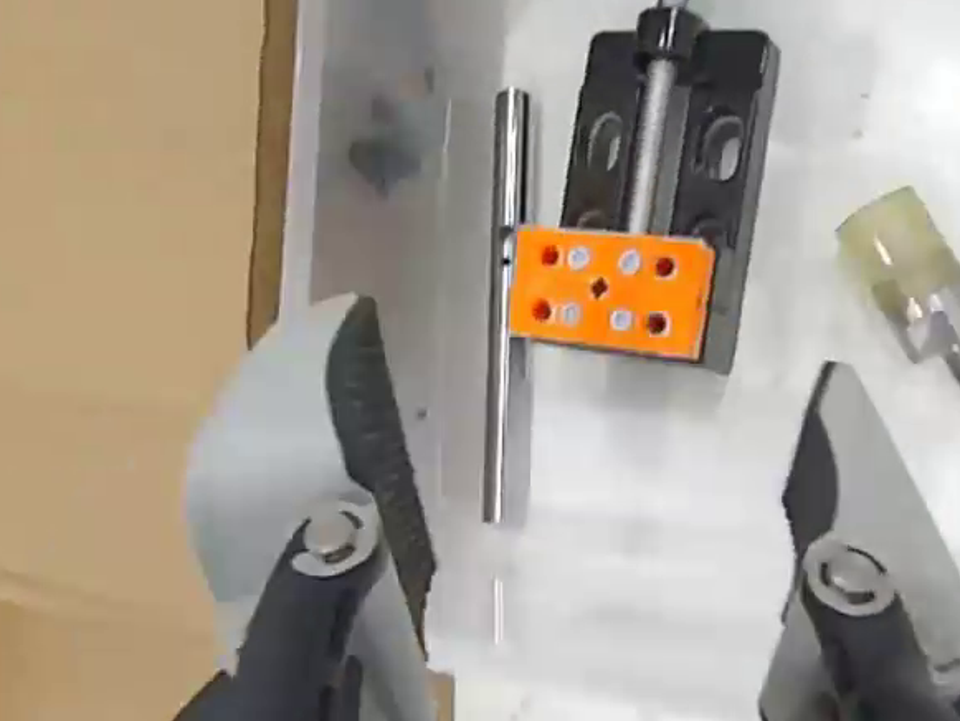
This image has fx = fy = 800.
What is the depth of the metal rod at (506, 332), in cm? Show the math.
Actual size ~ 15.0 cm
Edge pixels: (503, 521), (511, 88)
Apparent size = sqrt((511 - 503)**2 + (521 - 88)**2) = 433 px
Distance = focal length * actual size / apparent size = 800 * 15.0 / 433 = 27.7 cm
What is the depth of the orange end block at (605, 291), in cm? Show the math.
Actual size ~ 5.6 cm
Edge pixels: (515, 282), (707, 302)
Apparent size = sqrt((707 - 515)**2 + (302 - 282)**2) = 193 px
Distance = focal length * actual size / apparent size = 800 * 5.6 / 193 = 23.2 cm
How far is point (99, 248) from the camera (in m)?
0.294
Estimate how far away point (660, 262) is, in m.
0.219
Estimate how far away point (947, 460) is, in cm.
23.4
